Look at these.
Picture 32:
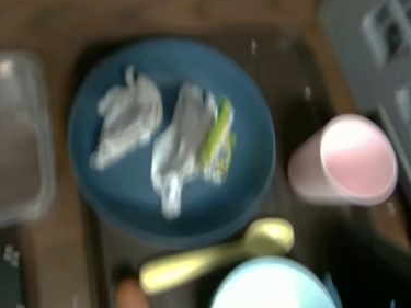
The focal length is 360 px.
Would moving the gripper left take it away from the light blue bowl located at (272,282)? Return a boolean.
true

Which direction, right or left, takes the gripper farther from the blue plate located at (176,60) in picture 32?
left

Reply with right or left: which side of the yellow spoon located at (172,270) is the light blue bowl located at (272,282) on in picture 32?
right

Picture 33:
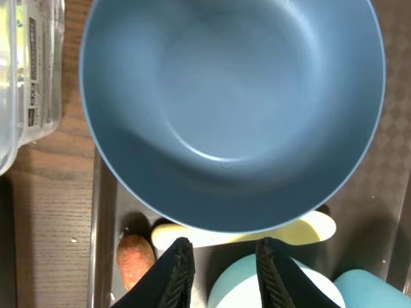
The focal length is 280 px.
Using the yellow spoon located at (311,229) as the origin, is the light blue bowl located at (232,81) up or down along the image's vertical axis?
up

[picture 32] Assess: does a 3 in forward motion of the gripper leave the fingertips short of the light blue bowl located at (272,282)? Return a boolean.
true

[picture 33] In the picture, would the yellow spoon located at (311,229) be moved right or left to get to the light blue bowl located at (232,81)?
left

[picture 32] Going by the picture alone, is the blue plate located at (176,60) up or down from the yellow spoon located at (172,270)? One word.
up

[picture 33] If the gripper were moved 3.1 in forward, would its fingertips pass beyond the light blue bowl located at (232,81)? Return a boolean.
false

